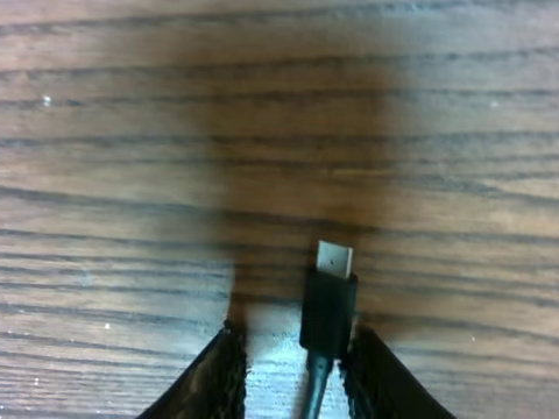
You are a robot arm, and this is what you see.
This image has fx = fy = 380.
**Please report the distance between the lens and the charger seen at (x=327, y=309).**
Somewhere near 8.8 centimeters.

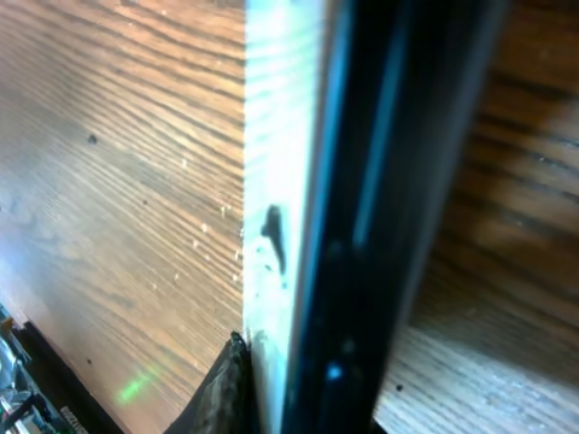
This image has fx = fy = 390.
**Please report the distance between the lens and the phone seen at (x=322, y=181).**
Somewhere near 7.2 centimeters.

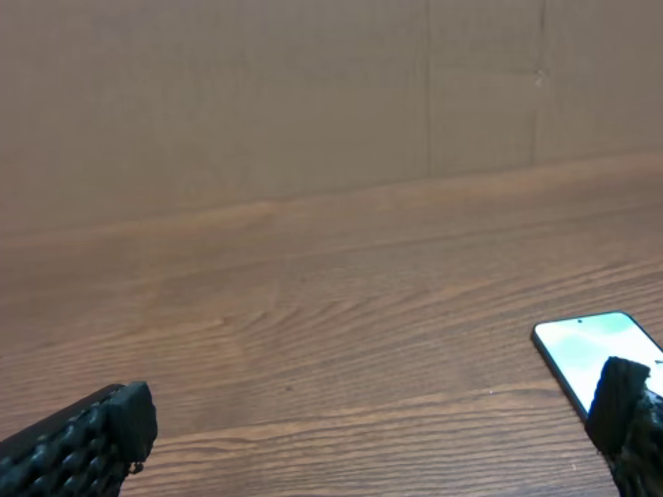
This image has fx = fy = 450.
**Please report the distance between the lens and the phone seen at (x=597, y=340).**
Somewhere near 30.5 centimeters.

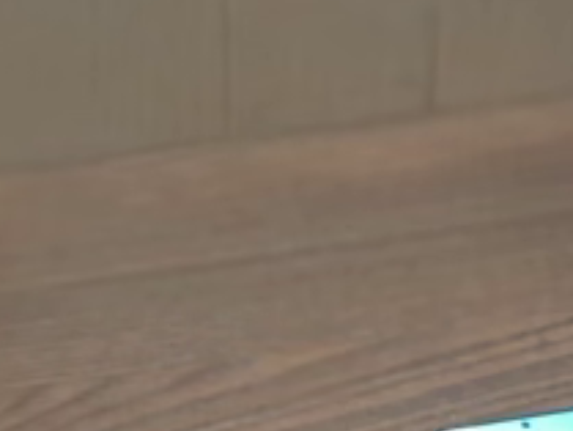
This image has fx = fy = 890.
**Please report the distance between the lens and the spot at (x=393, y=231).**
Somewhere near 51.5 centimeters.

